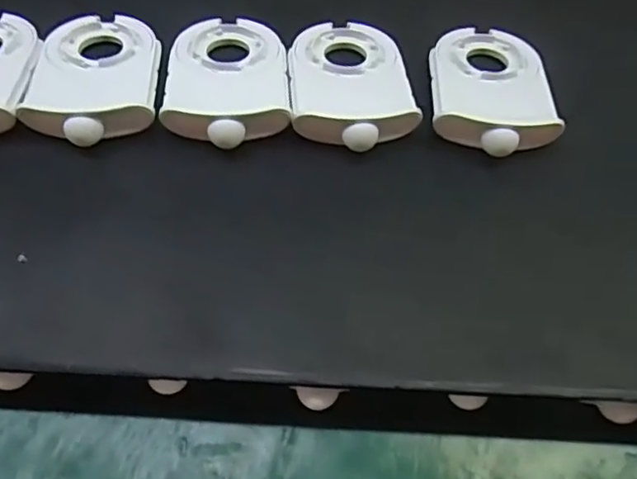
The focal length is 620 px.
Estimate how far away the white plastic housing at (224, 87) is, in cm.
29.9
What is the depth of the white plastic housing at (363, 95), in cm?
30.2
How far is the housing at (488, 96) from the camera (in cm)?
30.4
